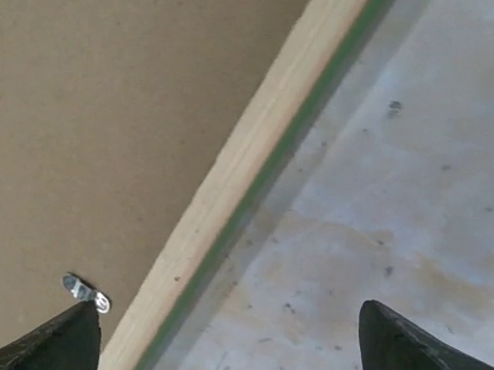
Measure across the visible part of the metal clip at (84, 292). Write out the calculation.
Physical size ≈ 2.3 cm
Edges: (64, 279), (109, 309)
Size in the image = √((109 − 64)² + (309 − 279)²) = 54 px
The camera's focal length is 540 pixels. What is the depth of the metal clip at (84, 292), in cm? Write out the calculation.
Distance = focal length × physical size / size in the image = 540 × 2.3 / 54 = 23.0 cm
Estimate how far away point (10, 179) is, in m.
0.222
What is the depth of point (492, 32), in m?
0.161
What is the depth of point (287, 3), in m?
0.167
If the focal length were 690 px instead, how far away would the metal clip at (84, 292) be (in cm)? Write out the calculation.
Distance = focal length × physical size / size in the image = 690 × 2.3 / 54 = 29.4 cm
